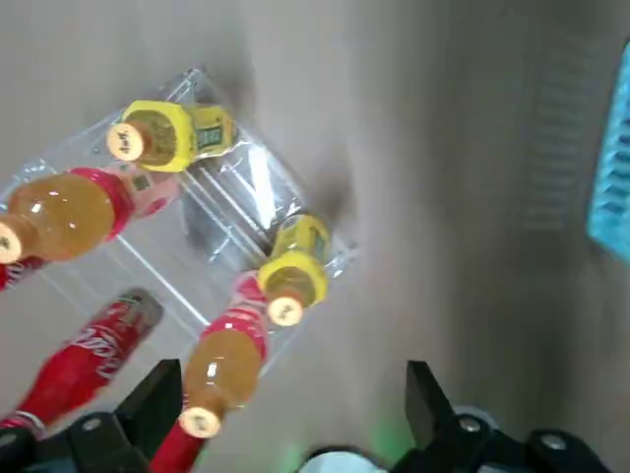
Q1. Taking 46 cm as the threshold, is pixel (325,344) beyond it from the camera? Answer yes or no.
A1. yes

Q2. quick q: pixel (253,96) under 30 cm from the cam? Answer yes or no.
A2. no

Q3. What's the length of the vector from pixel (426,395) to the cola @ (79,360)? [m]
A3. 0.295 m

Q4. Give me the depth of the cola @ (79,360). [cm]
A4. 30.1 cm

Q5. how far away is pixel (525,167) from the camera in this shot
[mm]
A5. 494 mm

